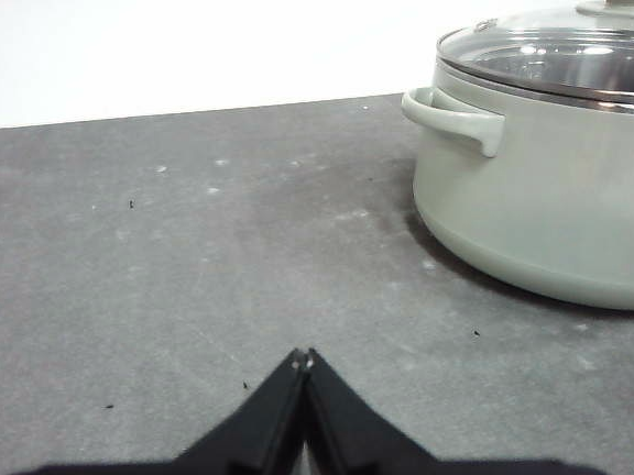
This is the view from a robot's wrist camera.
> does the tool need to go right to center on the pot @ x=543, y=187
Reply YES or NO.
YES.
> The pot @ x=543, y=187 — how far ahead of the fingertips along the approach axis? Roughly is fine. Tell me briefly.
The approach depth from the fingertips to the pot @ x=543, y=187 is about 17 centimeters.
